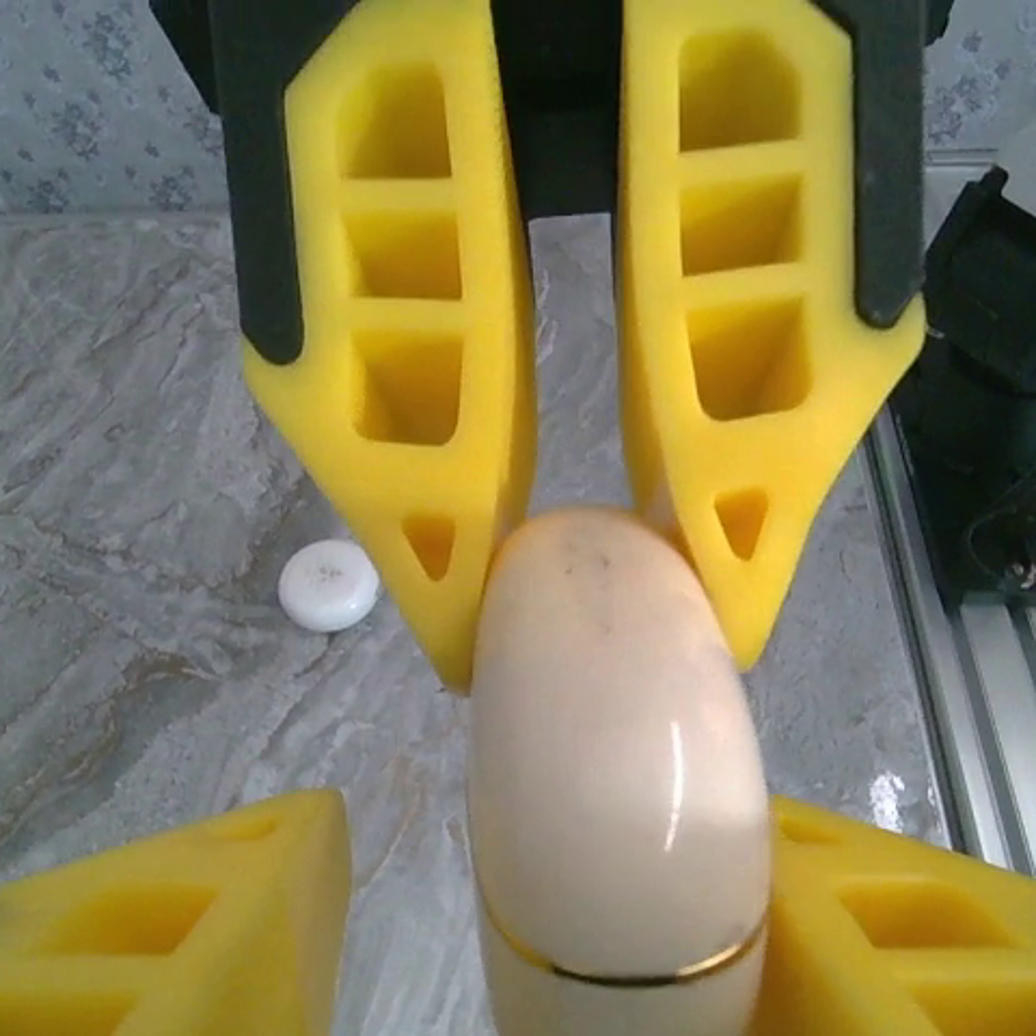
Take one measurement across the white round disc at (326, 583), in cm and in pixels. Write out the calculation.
Physical size ~ 4.6 cm
Endpoints: (308, 547), (348, 626)
Size in the image = sqrt((348 - 308)**2 + (626 - 547)**2) = 89 px
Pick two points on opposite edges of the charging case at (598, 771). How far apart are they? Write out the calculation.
Physical size ~ 2.2 cm
Endpoints: (469, 771), (762, 771)
Size in the image = 762 - 469 = 293 px
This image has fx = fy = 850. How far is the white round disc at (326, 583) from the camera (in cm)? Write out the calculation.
Depth = focal length * physical size / size in the image = 850 * 4.6 / 89 = 43.9 cm
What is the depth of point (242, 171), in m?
0.078
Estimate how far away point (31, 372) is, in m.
0.557
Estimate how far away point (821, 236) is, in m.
0.075
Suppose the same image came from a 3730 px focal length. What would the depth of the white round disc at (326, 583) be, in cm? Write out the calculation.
Depth = focal length * physical size / size in the image = 3730 * 4.6 / 89 = 192.8 cm
